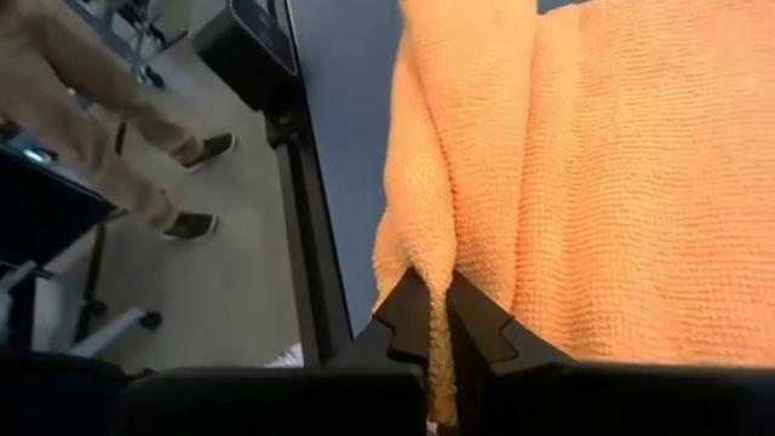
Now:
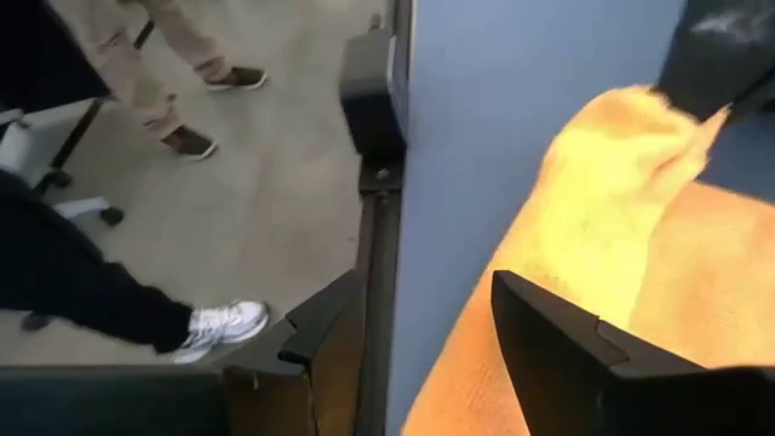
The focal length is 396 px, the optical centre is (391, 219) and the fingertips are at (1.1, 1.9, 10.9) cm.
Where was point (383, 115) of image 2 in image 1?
[245, 49]
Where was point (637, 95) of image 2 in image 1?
out of view
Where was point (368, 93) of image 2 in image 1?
[220, 35]
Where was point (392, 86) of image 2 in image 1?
[241, 19]
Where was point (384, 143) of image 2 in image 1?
[271, 87]
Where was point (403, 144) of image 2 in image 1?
[295, 81]
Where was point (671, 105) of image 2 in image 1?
out of view
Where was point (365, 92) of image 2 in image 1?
[217, 36]
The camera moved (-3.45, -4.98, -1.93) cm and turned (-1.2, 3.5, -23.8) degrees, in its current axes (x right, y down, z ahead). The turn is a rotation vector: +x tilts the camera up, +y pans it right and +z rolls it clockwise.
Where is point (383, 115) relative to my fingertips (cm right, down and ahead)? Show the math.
In image 1: (245, 49)
Lens distortion: small
Corrected for the turn = (245, 49) rotated by (1.2, -3.5, 23.8) degrees = (302, -15)
Disparity in y = -15 - 115 = -130 px
Pixels from centre = -15 - 219 = -234 px
Depth = (focal length · move down - pixels from centre · move ahead) / disparity = (396 · (-4.98) - (-234) · (-1.93)) / (-130) = (-1972.08 - 451.62) / (-130) = -2423.7 / (-130) = 18.6 cm
Right of the camera = (x - centre x) · depth / focal length = (383 - 391) · 18.6 / 396 = -0.4 cm
Down from the camera = (y - centre y) · depth / focal length = (115 - 219) · 18.6 / 396 = -4.9 cm
Offset = (right, down, depth) - fingertips = (-0.4, -4.9, 18.6) - (1.1, 1.9, 10.9) = (-1.5, -6.8, 7.7) cm
Between the fingers? no
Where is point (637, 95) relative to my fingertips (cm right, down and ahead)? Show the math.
In image 1: out of view, so can't triangulate
Estimated depth ≈ 17.3 cm
Right of the camera ≈ 10.9 cm
Down from the camera ≈ -5.5 cm
Offset = (right, down, depth) - fingertips = (10.9, -5.5, 17.3) - (1.1, 1.9, 10.9) = (9.8, -7.4, 6.4) cm
Between the fingers? no
